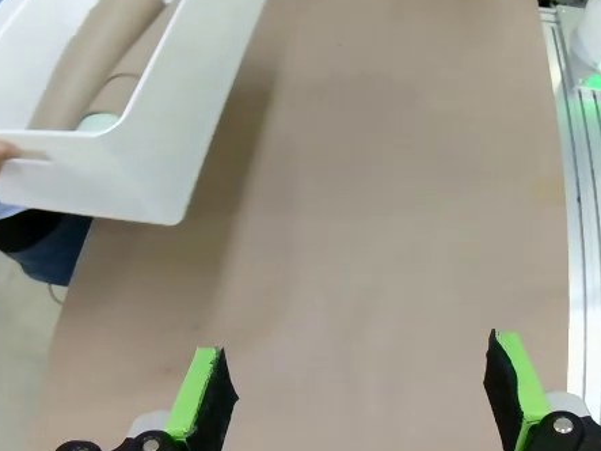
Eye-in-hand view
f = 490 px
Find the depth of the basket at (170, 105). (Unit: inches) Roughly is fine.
The camera is 15 in from the basket at (170, 105).
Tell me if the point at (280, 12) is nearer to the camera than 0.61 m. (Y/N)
N.
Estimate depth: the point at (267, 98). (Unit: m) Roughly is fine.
It's roughly 0.68 m from the lens.
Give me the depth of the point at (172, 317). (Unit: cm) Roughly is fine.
56 cm from the camera.
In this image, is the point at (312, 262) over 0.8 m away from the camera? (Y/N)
N.
